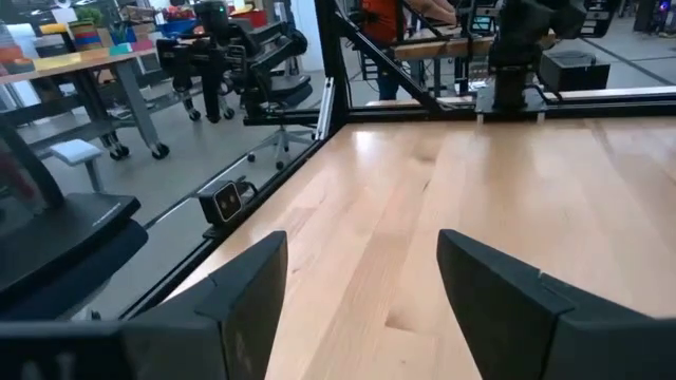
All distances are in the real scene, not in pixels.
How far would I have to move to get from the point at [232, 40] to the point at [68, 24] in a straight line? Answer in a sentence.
The vector from the point at [232, 40] to the point at [68, 24] has a length of 311.2 cm.

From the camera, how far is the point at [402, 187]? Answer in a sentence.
The distance between the camera and the point at [402, 187] comes out to 49.7 cm.

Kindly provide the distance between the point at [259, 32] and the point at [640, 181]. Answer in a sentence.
The distance of the point at [259, 32] from the point at [640, 181] is about 81.2 cm.

